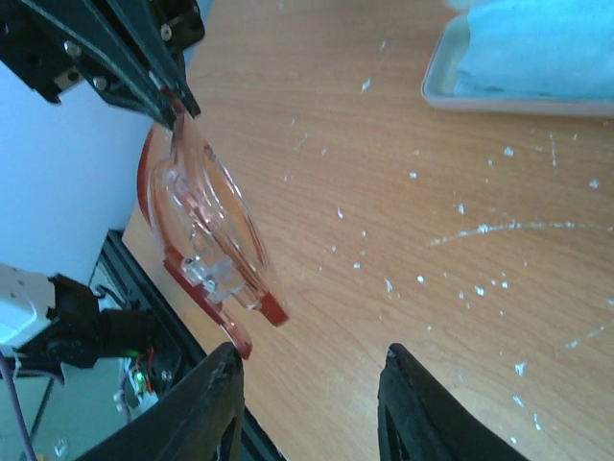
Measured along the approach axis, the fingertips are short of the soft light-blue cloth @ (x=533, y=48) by 19.4 cm.
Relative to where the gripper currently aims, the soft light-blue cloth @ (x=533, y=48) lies 14.0 cm right and 6.5 cm up.
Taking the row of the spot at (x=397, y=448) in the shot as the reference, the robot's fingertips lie above it.
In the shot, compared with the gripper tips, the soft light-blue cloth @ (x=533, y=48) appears higher.
